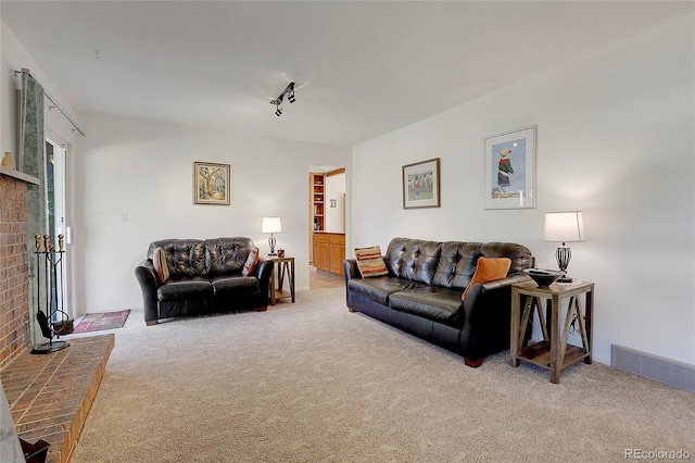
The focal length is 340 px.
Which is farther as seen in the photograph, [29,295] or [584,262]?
[584,262]

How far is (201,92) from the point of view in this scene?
353 cm

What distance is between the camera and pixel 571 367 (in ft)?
8.75

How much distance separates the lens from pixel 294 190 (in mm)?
5555

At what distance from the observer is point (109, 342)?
8.25ft

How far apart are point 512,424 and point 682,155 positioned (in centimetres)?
216

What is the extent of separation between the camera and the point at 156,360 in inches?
112

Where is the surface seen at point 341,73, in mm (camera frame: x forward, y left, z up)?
(3084, 54, 1426)

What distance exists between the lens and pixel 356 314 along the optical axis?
13.8 feet

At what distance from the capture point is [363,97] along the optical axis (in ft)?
12.1

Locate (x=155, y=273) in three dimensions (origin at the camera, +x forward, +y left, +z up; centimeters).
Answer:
(393, 221, -48)

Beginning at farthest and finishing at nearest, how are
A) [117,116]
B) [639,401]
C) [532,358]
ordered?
[117,116], [532,358], [639,401]

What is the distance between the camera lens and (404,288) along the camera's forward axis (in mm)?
3604

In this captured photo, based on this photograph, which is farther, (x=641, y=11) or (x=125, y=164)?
(x=125, y=164)

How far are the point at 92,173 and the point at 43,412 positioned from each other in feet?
11.5

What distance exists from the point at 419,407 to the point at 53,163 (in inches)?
178

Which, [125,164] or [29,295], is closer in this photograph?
[29,295]

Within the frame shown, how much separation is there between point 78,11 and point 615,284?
4276 millimetres

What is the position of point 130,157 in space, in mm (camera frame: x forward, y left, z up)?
(4445, 2819, 968)

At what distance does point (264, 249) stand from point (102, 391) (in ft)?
10.5

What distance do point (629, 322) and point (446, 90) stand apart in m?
2.60

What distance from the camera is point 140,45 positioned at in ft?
8.38

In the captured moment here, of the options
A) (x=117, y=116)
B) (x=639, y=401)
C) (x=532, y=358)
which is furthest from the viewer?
(x=117, y=116)
